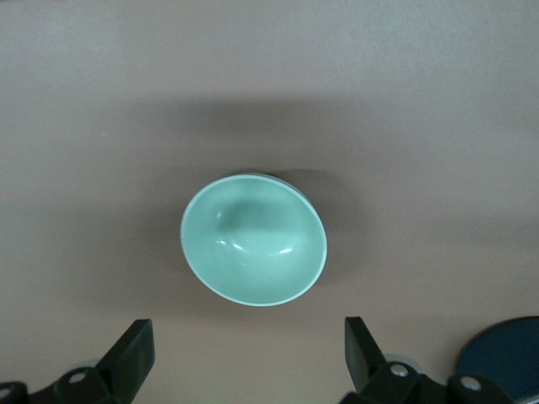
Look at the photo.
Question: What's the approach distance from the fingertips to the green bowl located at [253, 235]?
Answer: Roughly 18.5 centimetres ahead of the tips.

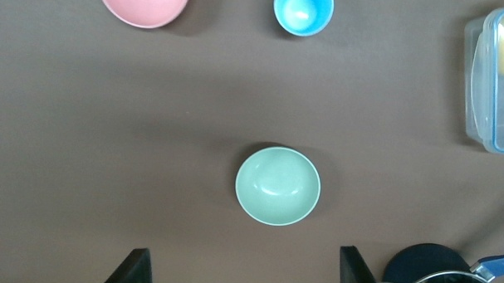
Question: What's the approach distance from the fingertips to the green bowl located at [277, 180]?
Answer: Roughly 38.6 centimetres ahead of the tips.

